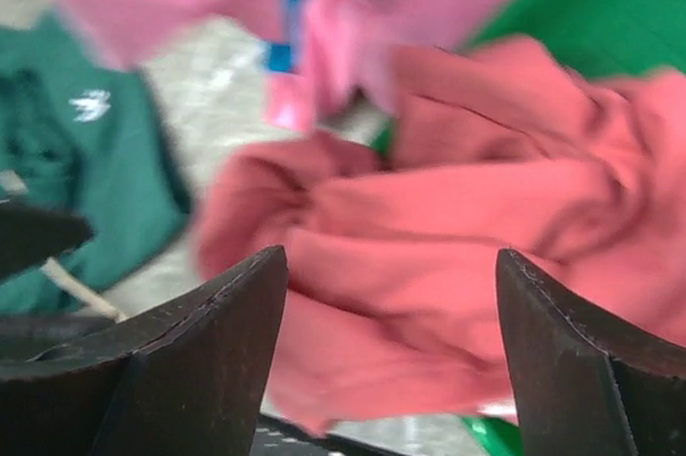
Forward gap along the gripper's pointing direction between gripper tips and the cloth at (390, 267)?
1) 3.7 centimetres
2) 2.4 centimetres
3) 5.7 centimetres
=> 3
